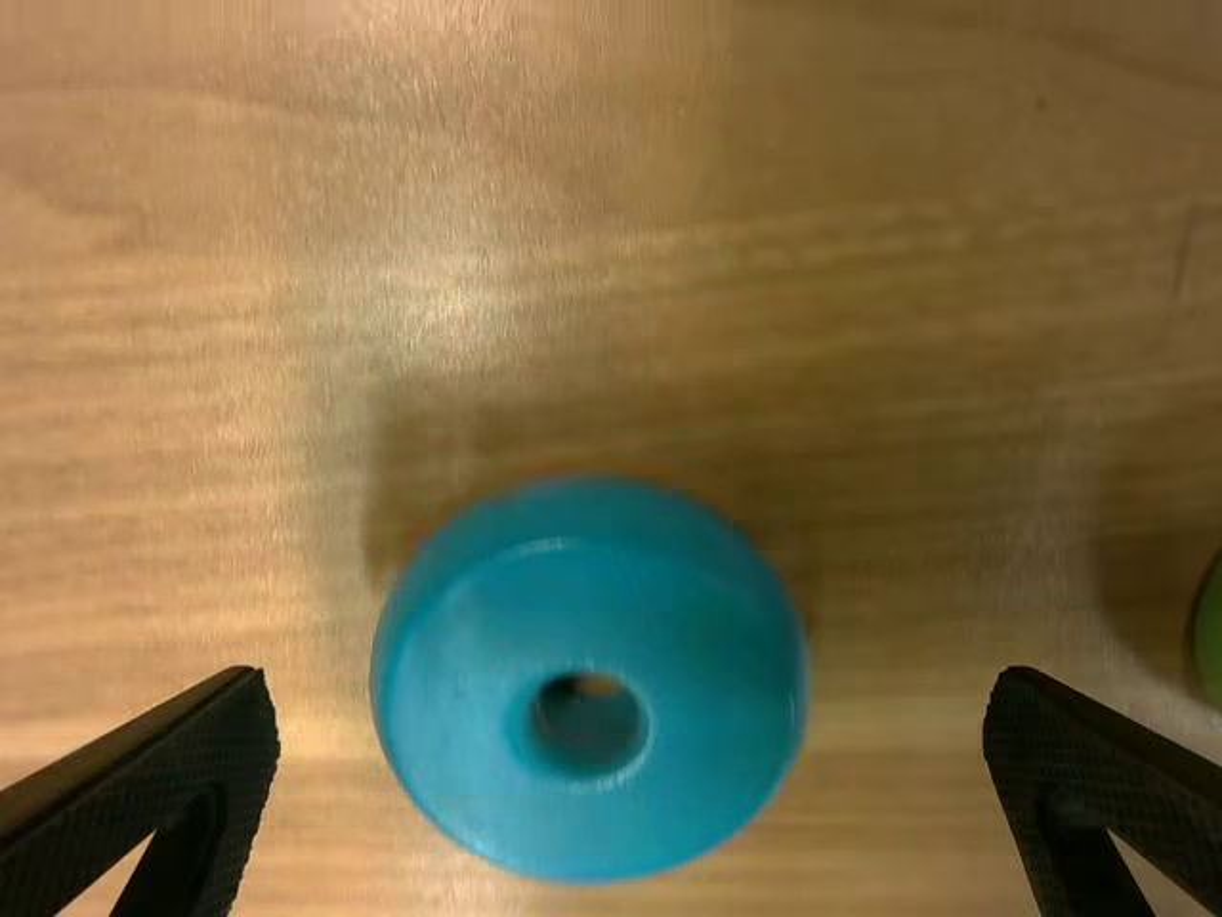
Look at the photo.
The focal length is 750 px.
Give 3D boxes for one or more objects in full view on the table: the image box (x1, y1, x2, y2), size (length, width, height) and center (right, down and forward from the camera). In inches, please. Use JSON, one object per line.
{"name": "blue wooden ring", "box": [370, 480, 810, 883], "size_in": [2.3, 2.3, 0.8], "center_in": [-0.1, 1.2, 4.3]}

